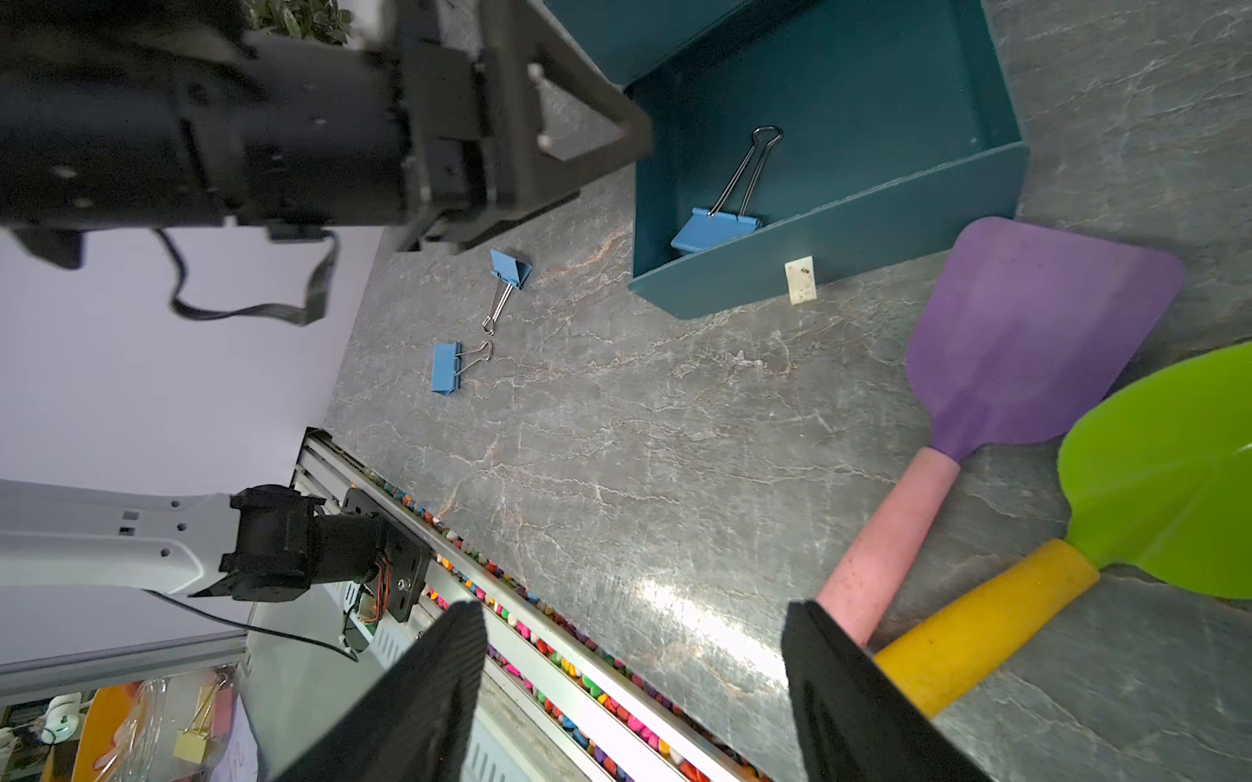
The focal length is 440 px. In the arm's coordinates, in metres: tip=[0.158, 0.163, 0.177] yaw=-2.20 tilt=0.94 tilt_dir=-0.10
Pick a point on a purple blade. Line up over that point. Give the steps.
Purple blade: at (1045, 307)
Where the gripper would land: (820, 573)
Gap right in the image: about 0.108 m
Gap up in the image: about 0.105 m
Image right, in the arm's axes = (cos(yaw), sin(yaw)) = (cos(-2.20), sin(-2.20)) = (-0.589, -0.808)
Image up, in the arm's axes = (-sin(yaw), cos(yaw)) = (0.808, -0.589)
Move = gap right * image right + gap up * image up = 0.108 * (-0.589, -0.808) + 0.105 * (0.808, -0.589) = (0.021, -0.149) m
New position = tip + move = (0.158, 0.163) + (0.021, -0.149) = (0.179, 0.014) m
Length of the move = sqrt(0.021^2 + (-0.149)^2) = 0.150 m
Already lined up (within 0.02 m)? 0.150 >= 0.02, so no
